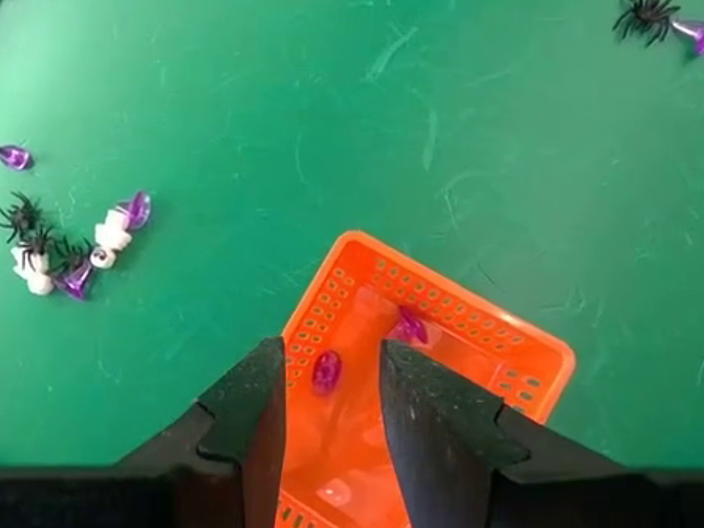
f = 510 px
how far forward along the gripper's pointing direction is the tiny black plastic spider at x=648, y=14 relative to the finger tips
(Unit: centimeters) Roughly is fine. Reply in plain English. Along where the gripper points, the separation between its tips and the tiny black plastic spider at x=648, y=14 is 21 centimeters.
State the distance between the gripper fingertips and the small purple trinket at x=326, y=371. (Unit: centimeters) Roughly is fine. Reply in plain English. The distance separating the small purple trinket at x=326, y=371 from the fingertips is 17 centimeters.
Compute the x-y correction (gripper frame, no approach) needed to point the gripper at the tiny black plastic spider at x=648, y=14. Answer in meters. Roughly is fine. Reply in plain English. To center the tiny black plastic spider at x=648, y=14 on the tool axis, the gripper moves 0.18 meters right and 0.09 meters up.
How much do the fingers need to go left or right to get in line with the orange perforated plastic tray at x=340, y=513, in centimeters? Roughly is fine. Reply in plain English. Lining my fingers up with the orange perforated plastic tray at x=340, y=513 takes a sideways move of 2 centimeters right.
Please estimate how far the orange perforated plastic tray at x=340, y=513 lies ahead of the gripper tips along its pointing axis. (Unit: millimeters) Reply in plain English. In the gripper's forward direction, the gap from the tips to the orange perforated plastic tray at x=340, y=513 measures 115 millimeters.
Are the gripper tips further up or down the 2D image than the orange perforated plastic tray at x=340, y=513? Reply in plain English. In the 2D image, the gripper tips appear further up.
